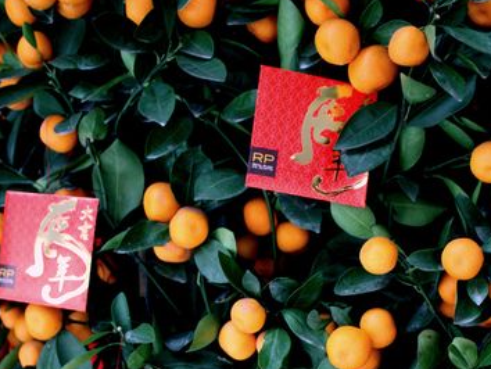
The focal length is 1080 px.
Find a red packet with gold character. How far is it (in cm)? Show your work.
Position in the image: (303, 138)
Opposite edges: (287, 71), (319, 200)
Apparent span = √((319 − 287)² + (200 − 71)²) = 133 px
True span ≈ 9.1 cm
Distance = focal length × true span ÷ apparent span = 1080 × 9.1 ÷ 133 = 73.9 cm
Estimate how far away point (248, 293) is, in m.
0.765
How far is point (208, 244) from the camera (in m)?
0.772
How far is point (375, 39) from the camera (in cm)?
73.4
